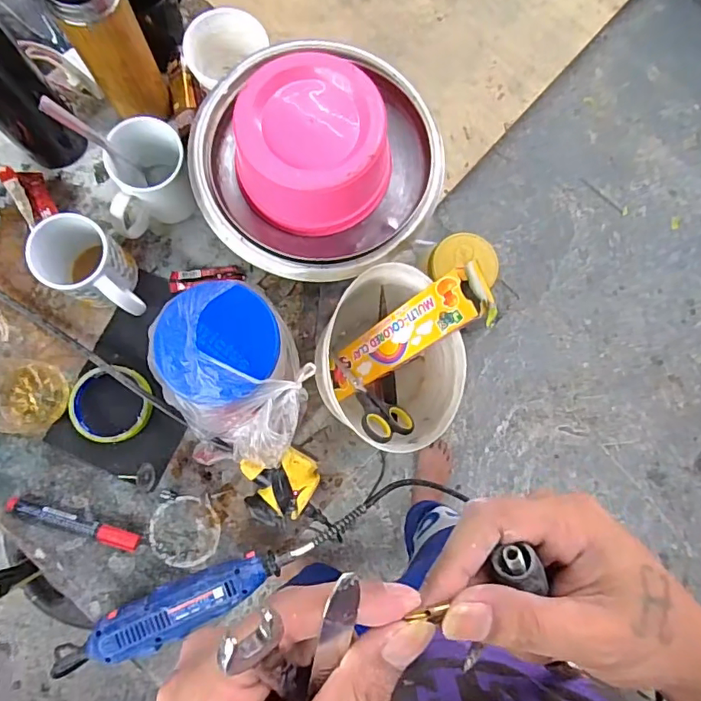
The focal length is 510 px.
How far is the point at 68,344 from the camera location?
1.964ft

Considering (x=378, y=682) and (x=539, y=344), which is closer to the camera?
(x=378, y=682)

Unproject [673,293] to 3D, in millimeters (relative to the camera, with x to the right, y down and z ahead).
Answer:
(931, -165, 1480)

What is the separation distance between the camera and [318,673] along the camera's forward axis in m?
0.189

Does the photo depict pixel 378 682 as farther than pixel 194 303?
No

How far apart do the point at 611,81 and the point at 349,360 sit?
4.985 feet

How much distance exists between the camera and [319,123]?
479 millimetres

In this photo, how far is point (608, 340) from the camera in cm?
144.2

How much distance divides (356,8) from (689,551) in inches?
69.49

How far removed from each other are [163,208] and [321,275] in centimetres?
21.4

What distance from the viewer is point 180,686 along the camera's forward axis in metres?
0.177

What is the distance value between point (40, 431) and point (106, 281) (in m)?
0.198

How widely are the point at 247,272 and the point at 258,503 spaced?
270mm

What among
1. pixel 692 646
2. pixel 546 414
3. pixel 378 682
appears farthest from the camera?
pixel 546 414

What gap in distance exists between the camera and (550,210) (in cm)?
148.6

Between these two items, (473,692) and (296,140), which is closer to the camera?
(473,692)

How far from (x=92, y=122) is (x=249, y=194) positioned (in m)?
0.264

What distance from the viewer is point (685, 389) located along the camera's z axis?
1.443 meters

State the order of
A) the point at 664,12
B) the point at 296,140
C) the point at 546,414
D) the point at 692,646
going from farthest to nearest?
the point at 664,12
the point at 546,414
the point at 296,140
the point at 692,646

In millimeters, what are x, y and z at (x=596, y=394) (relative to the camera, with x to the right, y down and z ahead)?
(677, 121, 1411)

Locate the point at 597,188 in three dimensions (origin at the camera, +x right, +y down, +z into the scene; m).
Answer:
(0.730, -0.479, 1.516)

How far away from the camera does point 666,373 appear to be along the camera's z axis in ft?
4.732

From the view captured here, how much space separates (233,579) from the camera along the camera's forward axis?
54.5 centimetres
